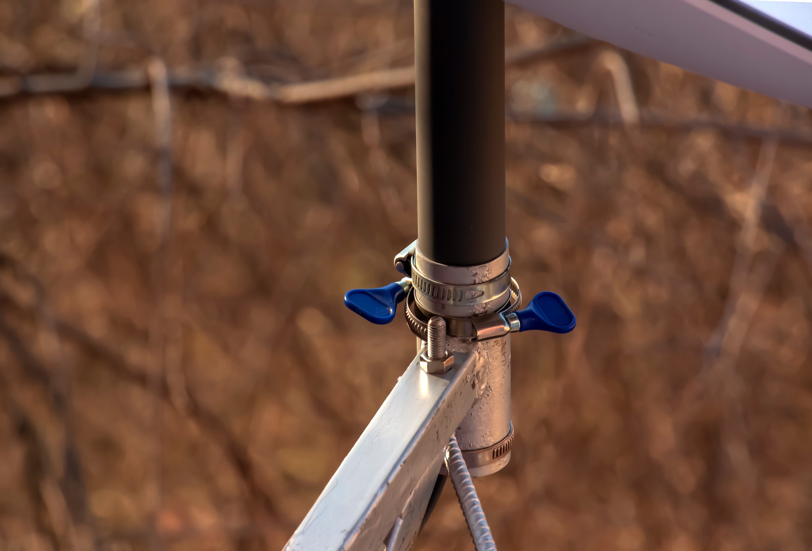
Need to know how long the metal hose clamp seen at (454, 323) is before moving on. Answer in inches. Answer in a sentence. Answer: I'd put the metal hose clamp seen at (454, 323) at 2.2 inches.
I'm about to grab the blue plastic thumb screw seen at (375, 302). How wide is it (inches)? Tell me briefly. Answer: 0.7 inches
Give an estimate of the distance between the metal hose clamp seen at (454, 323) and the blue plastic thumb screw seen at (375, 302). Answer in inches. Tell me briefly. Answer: That's roughly 1.5 inches.
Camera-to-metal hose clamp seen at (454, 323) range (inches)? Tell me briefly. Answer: Maybe 22.5 inches.
